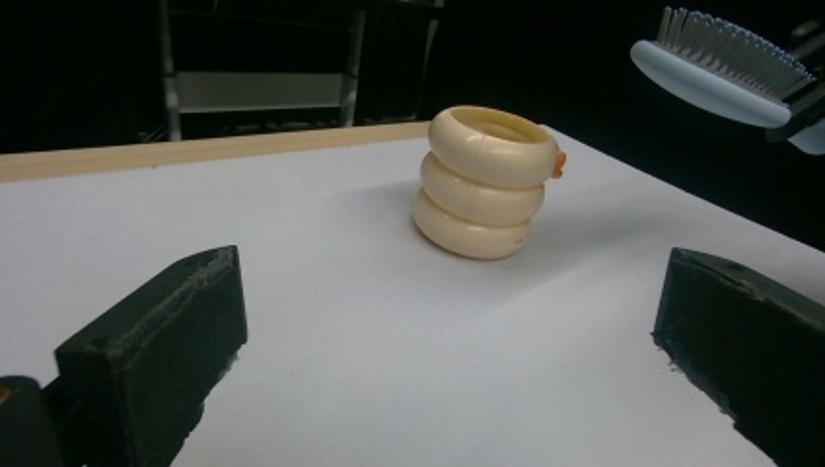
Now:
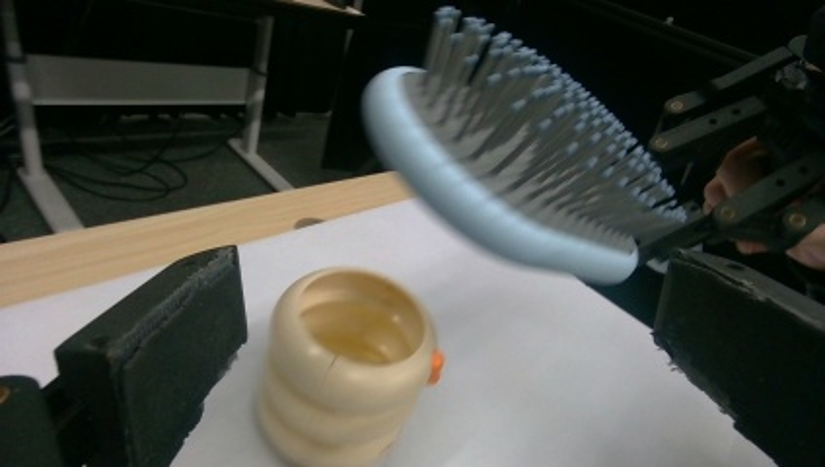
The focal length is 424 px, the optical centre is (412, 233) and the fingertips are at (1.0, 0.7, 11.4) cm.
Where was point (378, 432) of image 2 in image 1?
[513, 217]
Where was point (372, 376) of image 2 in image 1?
[512, 148]
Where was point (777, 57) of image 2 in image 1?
out of view
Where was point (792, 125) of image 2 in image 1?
out of view
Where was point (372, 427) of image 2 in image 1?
[509, 207]
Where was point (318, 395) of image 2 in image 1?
[471, 170]
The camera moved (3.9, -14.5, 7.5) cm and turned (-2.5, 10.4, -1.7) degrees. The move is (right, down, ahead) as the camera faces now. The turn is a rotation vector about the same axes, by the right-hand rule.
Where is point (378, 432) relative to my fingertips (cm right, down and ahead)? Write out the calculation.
Match in image 1: (513, 217)
Lens distortion: small
Without the rotation = (513, 217) rotated by (2.5, -10.4, 1.7) degrees = (435, 201)
Shift in y = 201 - 432 = -231 px
Pixels from centre = 201 - 233 = -32 px
Depth = (focal length * move down - pixels from centre * move ahead) / shift = (424 * (-14.5) - (-32) * 7.5) / (-231) = (-6148 - (-240)) / (-231) = -5908 / (-231) = 25.6 cm
Right of the camera = (x - centre x) * depth / focal length = (378 - 412) * 25.6 / 424 = -2.1 cm
Down from the camera = (y - centre y) * depth / focal length = (432 - 233) * 25.6 / 424 = 12.0 cm
From the fingertips = (right, down, depth) - fingertips = (-2.1, 12.0, 25.6) - (1.0, 0.7, 11.4) = (-3.1, 11.3, 14.2) cm
Between the fingers? no
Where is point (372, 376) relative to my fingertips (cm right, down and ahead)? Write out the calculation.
Match in image 1: (512, 148)
Lens distortion: small
Without the rotation = (512, 148) rotated by (2.5, -10.4, 1.7) degrees = (437, 133)
Shift in y = 133 - 376 = -243 px
Pixels from centre = 133 - 233 = -100 px
Depth = (focal length * move down - pixels from centre * move ahead) / shift = (424 * (-14.5) - (-100) * 7.5) / (-243) = (-6148 - (-750)) / (-243) = -5398 / (-243) = 22.2 cm
Right of the camera = (x - centre x) * depth / focal length = (372 - 412) * 22.2 / 424 = -2.1 cm
Down from the camera = (y - centre y) * depth / focal length = (376 - 233) * 22.2 / 424 = 7.5 cm
From the fingertips = (right, down, depth) - fingertips = (-2.1, 7.5, 22.2) - (1.0, 0.7, 11.4) = (-3.1, 6.8, 10.8) cm
Between the fingers? no
